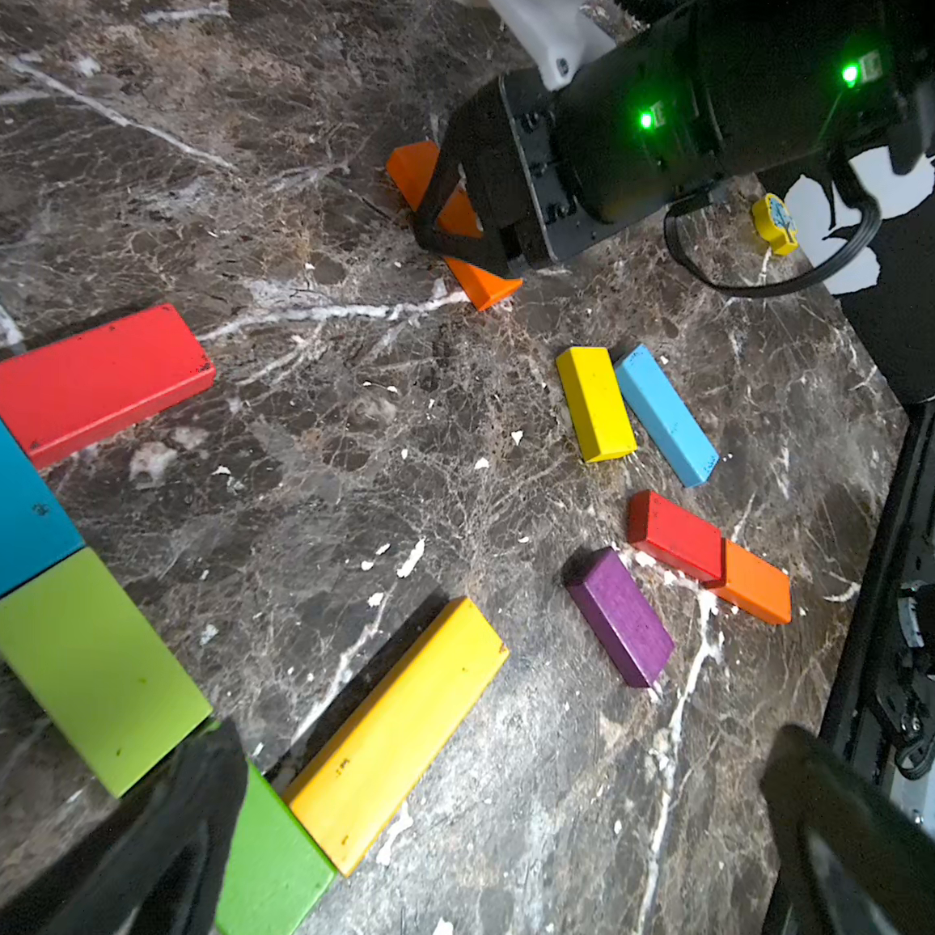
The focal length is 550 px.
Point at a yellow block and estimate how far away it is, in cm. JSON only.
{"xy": [348, 795], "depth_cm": 17.7}
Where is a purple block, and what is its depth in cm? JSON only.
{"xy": [628, 627], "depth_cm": 26.6}
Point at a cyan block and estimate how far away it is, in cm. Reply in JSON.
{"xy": [649, 394], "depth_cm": 33.4}
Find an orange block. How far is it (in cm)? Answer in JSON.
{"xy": [412, 162], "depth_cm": 28.7}
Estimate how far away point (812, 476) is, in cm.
43.6
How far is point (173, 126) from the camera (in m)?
0.234
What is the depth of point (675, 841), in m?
0.258
